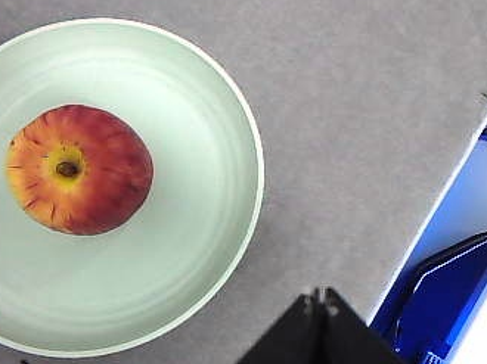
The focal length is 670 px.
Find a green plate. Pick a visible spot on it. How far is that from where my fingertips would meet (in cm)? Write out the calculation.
Where the fingertips would meet: pixel (319, 311), depth ≈ 13.3 cm
Green plate: pixel (53, 294), depth ≈ 39.0 cm
Ahead = object depth - fingertip depth = 39.0 - 13.3 = 25.7 cm
Right of the fingertips ≈ -15.4 cm
Down from the fingertips ≈ 4.1 cm
Straight-line distance = √(ahead² + right² + down²) = √(25.7² + (-15.4)² + 4.1²) = 30.2 cm
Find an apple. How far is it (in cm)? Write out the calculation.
Position in the image: (80, 168)
Edges: (31, 122), (127, 218)
Size in pixels = √((127 - 31)² + (218 - 122)²) = 136 px
Real size ≈ 7.2 cm
Distance from the camera = focal length × real size / size in pixels = 670 × 7.2 / 136 = 35.5 cm
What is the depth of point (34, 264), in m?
0.394
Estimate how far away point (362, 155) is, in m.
0.421
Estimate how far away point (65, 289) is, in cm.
39.1
